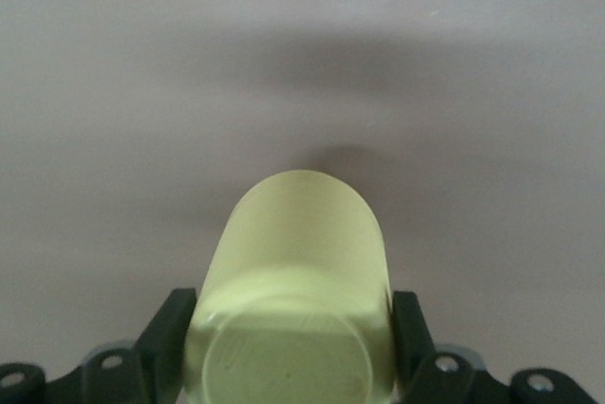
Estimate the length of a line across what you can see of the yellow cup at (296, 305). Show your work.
Actual span: about 5.3 cm
Edge pixels: (198, 305), (389, 305)
Apparent span = 389 - 198 = 191 px
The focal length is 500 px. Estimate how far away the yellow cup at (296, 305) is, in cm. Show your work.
Distance = focal length * actual span / apparent span = 500 * 5.3 / 191 = 13.9 cm
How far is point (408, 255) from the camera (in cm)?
29.6
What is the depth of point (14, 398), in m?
0.10
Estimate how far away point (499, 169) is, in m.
0.28
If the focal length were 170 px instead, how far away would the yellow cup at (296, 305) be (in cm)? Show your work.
Distance = focal length * actual span / apparent span = 170 * 5.3 / 191 = 4.7 cm
